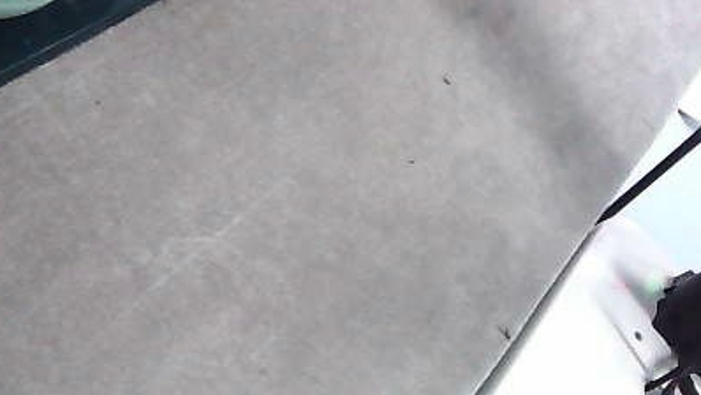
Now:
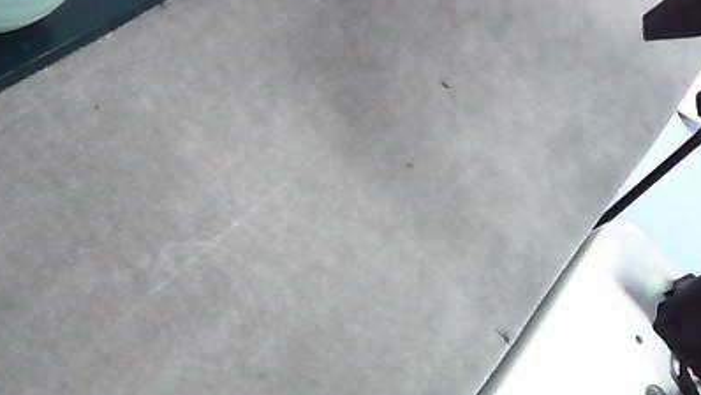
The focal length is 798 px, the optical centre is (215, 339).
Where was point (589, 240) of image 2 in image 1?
[590, 237]
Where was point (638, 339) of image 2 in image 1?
[637, 336]
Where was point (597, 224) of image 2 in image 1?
[599, 221]
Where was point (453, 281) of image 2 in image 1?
[454, 278]
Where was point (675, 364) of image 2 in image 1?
[674, 361]
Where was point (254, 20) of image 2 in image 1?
[256, 15]
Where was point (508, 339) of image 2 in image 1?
[509, 336]
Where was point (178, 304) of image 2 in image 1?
[179, 300]
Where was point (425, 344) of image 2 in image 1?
[425, 341]
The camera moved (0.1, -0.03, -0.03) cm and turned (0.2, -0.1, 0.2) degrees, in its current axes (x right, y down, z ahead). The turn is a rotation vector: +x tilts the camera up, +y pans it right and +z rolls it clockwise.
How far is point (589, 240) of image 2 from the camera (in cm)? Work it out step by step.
In image 1: (590, 237)
Lens distortion: small
With the camera's turn undone = (590, 237) rotated by (-0.2, 0.1, -0.2) degrees = (591, 238)
Disparity in x = 591 - 589 = 2 px, too small to triangulate
Depth by eye ≈ 49.2 cm
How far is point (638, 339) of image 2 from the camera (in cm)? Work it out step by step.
In image 1: (637, 336)
Lens distortion: small
With the camera's turn undone = (637, 336) rotated by (-0.2, 0.1, -0.2) degrees = (639, 337)
Disparity in y = 337 - 339 = -2 px, too small to triangulate
Depth by eye ≈ 47.5 cm
